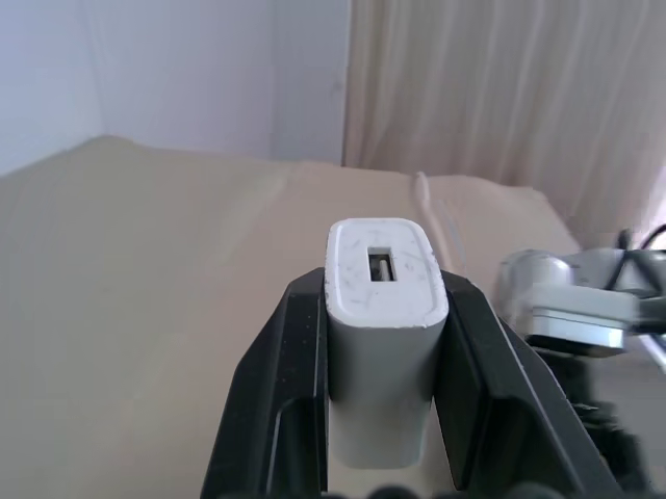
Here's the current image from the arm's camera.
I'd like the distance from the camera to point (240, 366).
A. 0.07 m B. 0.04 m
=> A
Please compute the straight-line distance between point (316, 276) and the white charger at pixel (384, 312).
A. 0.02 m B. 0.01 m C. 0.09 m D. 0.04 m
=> A
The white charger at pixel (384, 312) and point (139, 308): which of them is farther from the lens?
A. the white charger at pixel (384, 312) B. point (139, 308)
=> B
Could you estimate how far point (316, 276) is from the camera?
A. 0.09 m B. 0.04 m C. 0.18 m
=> A
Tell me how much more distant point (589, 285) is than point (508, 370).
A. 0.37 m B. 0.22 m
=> B
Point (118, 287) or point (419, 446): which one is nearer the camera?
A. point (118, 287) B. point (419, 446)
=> B
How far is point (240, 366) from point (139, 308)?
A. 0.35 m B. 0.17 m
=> A
